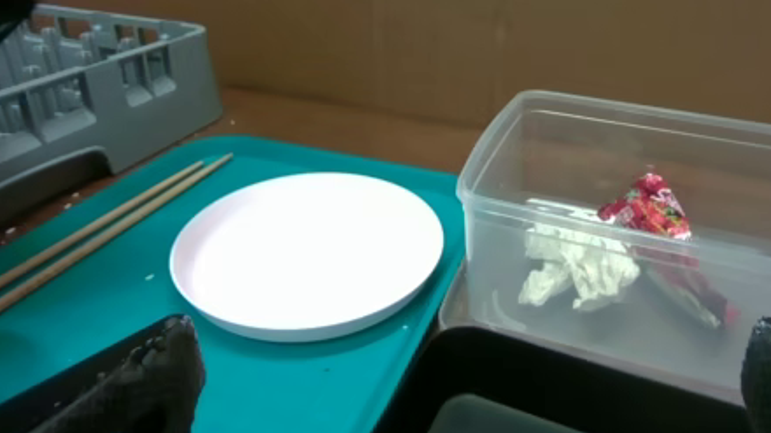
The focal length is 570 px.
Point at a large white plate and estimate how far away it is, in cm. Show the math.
Pixel: (309, 253)
Endpoints: (170, 257), (440, 257)
Apparent span = 440 - 170 = 270 px
True span: about 18.0 cm
Distance from the camera = focal length * true span / apparent span = 570 * 18.0 / 270 = 38.0 cm
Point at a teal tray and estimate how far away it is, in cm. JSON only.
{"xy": [293, 400], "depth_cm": 30.4}
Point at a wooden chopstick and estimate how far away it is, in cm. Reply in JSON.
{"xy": [63, 263], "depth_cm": 38.9}
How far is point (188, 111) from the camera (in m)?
0.599
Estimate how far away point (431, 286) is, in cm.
39.4
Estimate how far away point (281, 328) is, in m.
0.330
